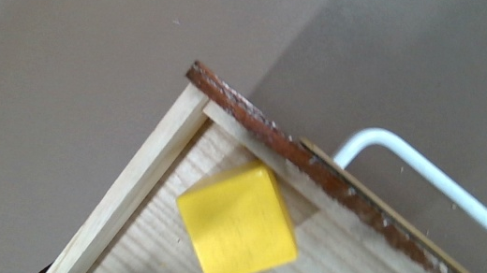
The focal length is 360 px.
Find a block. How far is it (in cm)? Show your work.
Location: (236, 223)
Opposite edges: (191, 242), (285, 206)
Size in the image = √((285 - 191)² + (242 - 206)²) = 101 px
Actual size ≈ 5.1 cm
Distance = focal length · actual size / size in the image = 360 · 5.1 / 101 = 18.2 cm
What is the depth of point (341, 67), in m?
0.30
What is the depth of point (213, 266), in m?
0.18
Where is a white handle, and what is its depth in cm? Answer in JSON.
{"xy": [437, 179], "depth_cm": 18.1}
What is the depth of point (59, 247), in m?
0.39
